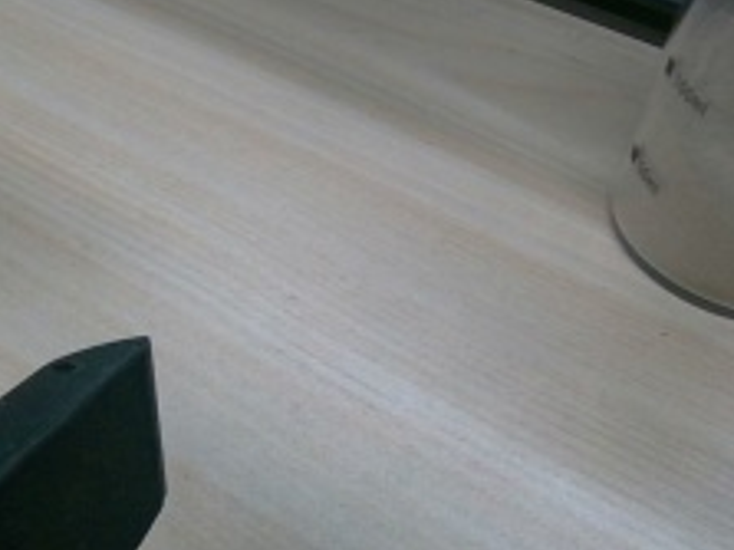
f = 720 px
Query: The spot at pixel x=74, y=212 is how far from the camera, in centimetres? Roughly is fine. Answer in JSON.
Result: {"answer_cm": 16}
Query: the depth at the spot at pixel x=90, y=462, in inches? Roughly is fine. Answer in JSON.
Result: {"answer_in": 3}
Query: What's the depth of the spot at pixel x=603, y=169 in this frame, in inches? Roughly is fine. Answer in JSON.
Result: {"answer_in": 7}
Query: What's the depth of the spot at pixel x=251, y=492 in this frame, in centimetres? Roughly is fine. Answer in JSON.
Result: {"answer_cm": 12}
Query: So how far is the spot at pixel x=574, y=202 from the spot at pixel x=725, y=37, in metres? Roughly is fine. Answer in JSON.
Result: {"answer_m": 0.06}
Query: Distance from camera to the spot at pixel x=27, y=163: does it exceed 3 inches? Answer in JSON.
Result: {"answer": true}
